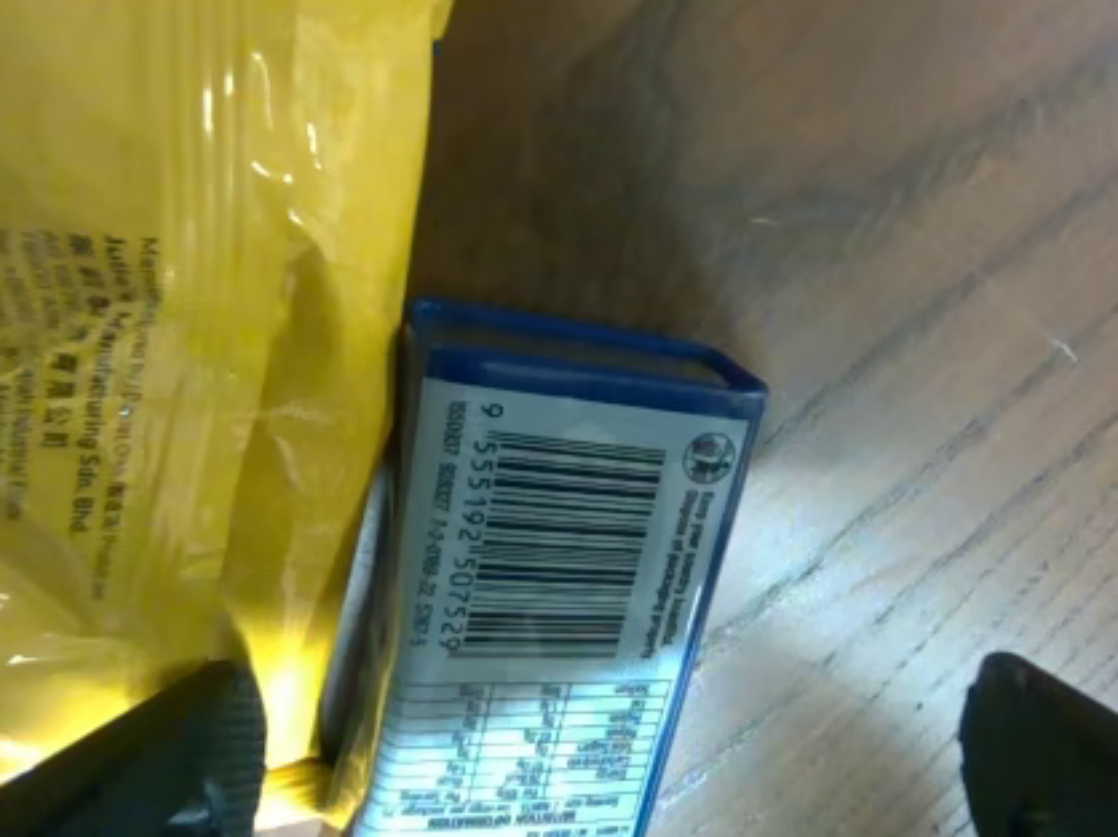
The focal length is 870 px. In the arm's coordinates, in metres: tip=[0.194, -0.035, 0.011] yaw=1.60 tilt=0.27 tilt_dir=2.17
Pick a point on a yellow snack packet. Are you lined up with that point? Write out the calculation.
Yellow snack packet: pixel (84, 314)
Spot straight below the gripper: (600, 710)
Error right in the picture ≈ -0.046 m
Error up in the picture ≈ 0.046 m
Picture right, in the arm's axes = (cos(yaw), sin(yaw)) = (cos(1.60), sin(1.60)) = (-0.029, 1.000)
Picture up, in the arm's axes = (-sin(yaw), cos(yaw)) = (-1.000, -0.029)
Move = error right × picture right + error up × picture up = -0.046 × (-0.029, 1.000) + 0.046 × (-1.000, -0.029) = (-0.045, -0.047) m
Target = tip + move = (0.194, -0.035) + (-0.045, -0.047) = (0.149, -0.082) m
Length of the move = √((-0.045)² + (-0.047)²) = 0.065 m
Lined up (within 0.02 m)? 0.065 ≥ 0.02, so no
